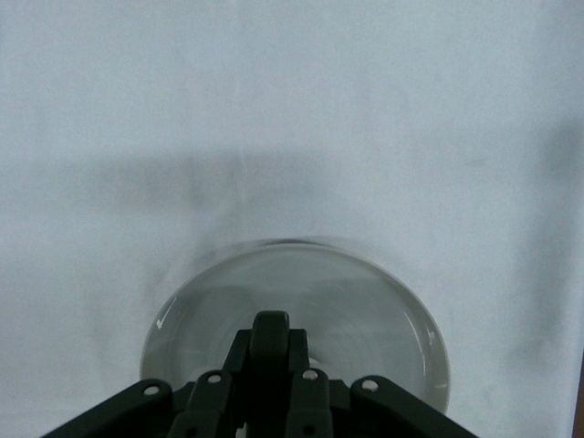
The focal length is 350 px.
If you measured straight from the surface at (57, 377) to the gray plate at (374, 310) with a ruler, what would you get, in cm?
21.3 cm
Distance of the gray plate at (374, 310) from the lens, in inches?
8.3 in
